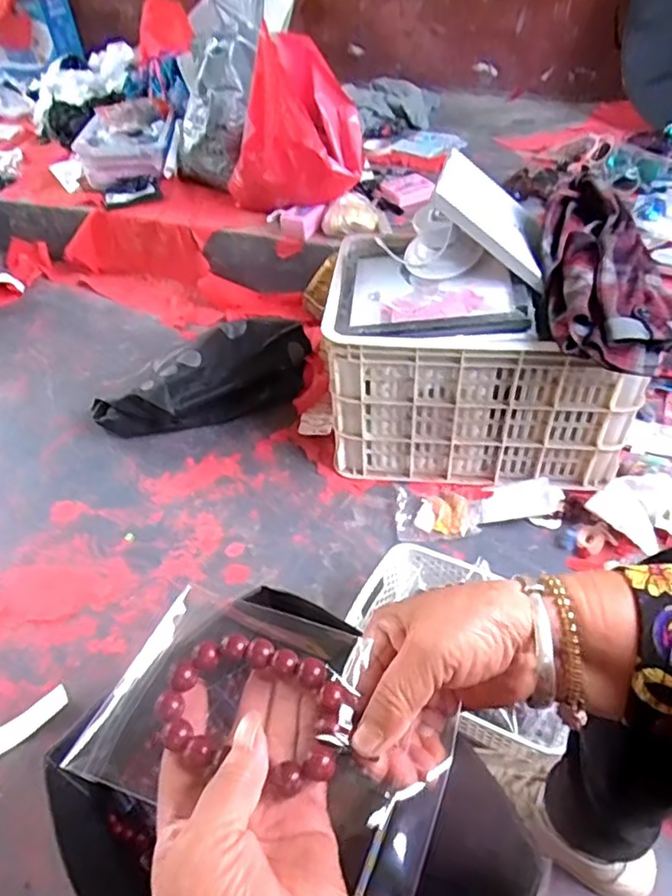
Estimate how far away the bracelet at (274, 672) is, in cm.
30.0
